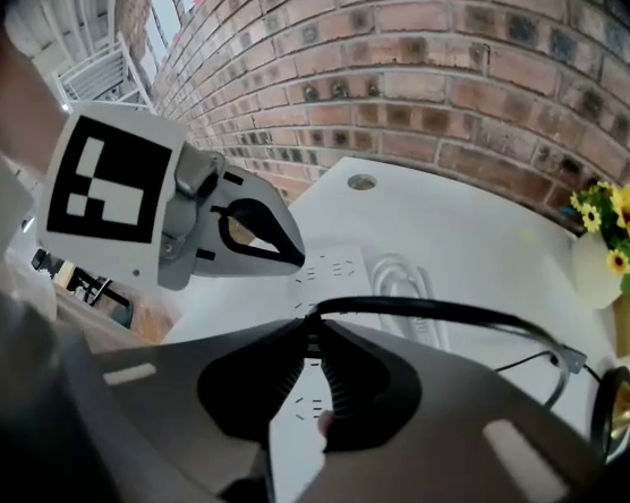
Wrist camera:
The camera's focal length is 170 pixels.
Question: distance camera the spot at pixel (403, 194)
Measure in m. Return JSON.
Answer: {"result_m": 0.272}

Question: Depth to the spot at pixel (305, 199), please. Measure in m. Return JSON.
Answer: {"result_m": 0.318}

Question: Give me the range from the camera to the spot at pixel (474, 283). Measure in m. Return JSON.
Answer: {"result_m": 0.163}

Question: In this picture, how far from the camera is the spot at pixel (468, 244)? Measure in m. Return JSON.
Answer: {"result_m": 0.192}

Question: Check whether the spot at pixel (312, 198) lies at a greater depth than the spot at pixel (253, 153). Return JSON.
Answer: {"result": false}

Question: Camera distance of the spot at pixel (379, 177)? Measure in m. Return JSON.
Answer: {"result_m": 0.314}

